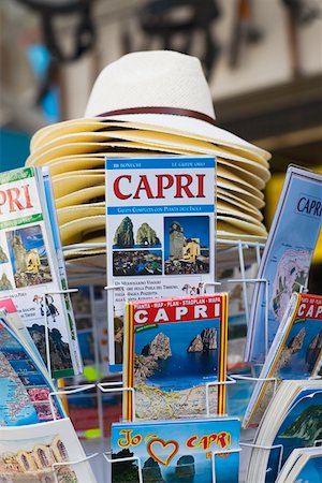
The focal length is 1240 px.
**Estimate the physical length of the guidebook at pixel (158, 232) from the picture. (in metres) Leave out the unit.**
0.25

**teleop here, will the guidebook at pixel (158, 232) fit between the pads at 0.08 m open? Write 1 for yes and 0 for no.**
0

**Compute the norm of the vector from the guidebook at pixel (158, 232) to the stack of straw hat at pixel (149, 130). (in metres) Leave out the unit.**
0.18

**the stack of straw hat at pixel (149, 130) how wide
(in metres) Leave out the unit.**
0.31

